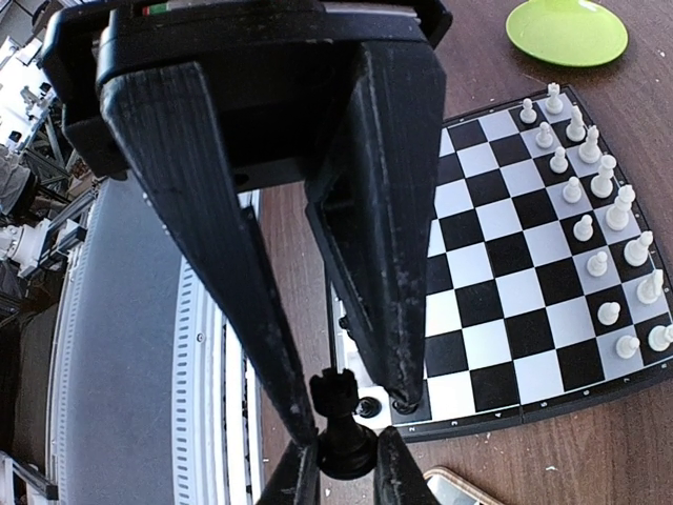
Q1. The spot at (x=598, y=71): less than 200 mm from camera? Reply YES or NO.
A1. NO

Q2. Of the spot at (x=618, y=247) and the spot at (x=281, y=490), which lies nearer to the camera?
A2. spot at (x=281, y=490)

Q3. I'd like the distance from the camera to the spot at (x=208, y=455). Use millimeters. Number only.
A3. 314

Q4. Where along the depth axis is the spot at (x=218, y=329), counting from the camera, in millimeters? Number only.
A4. 371

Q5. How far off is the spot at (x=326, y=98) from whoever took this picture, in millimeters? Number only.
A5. 74

